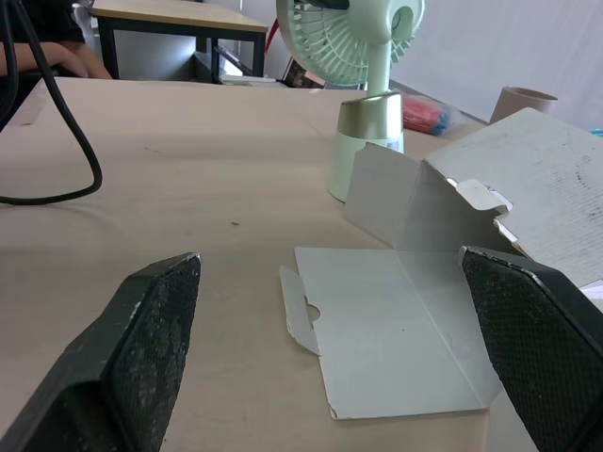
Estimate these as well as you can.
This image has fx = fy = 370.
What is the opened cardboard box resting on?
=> The opened cardboard box is resting on a tabletop.
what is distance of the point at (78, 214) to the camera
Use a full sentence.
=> In camera coordinates, the point at (78, 214) has a depth of 11.9 in.
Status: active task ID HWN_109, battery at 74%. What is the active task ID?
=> HWN_109
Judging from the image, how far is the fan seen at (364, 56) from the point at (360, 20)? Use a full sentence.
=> The 3D distance between the fan seen at (364, 56) and the point at (360, 20) comes to 1.4 in.
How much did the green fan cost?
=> The photo can't show what the fan cost.
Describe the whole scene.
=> Two dark gripper fingers reach over a light brown tabletop, with an unfolded pale cardboard box near them. A light green fan stands behind the box, and a black cable curves in from the left. Another table and part of a person can be seen in the background.
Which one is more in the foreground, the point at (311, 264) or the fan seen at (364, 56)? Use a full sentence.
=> Measured from the camera, the closer of the point at (311, 264) and the fan seen at (364, 56) is the point at (311, 264).
